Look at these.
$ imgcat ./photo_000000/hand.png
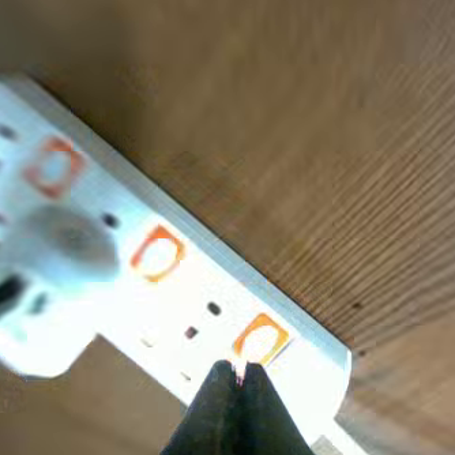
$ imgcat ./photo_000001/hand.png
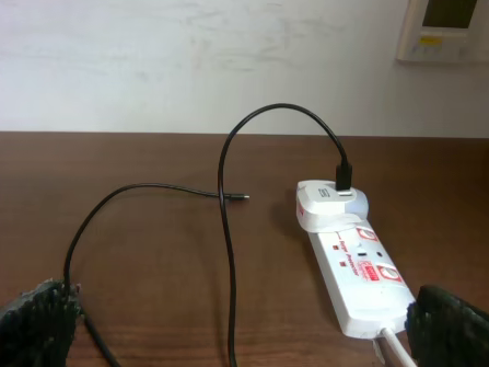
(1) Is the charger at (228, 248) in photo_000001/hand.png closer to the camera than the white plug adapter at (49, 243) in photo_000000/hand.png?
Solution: No
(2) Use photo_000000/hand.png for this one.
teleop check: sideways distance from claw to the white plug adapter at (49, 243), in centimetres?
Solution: left by 7
